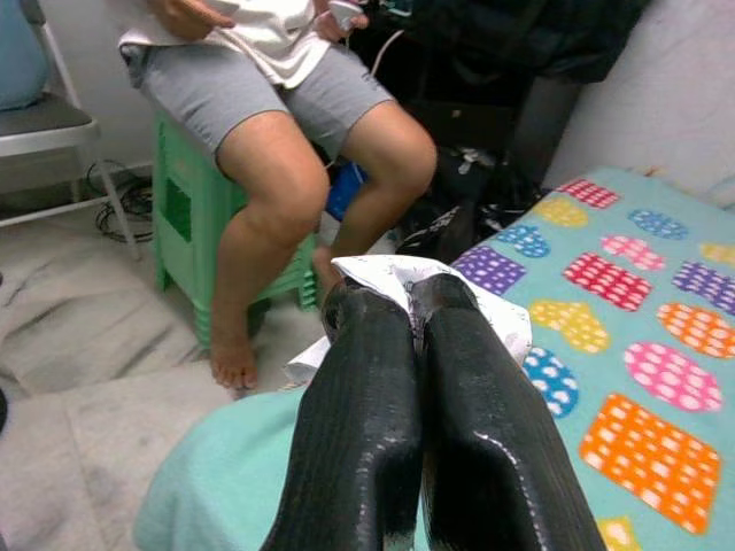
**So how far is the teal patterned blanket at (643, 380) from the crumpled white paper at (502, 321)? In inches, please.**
Roughly 25.8 in

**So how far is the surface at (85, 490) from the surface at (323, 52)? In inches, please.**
Roughly 36.6 in

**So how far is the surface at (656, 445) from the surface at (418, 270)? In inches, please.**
Roughly 23.8 in

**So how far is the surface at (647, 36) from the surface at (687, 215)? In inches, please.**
Roughly 18.4 in

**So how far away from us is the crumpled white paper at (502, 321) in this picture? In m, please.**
Roughly 0.104 m

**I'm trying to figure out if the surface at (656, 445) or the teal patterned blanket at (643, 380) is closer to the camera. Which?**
The surface at (656, 445)

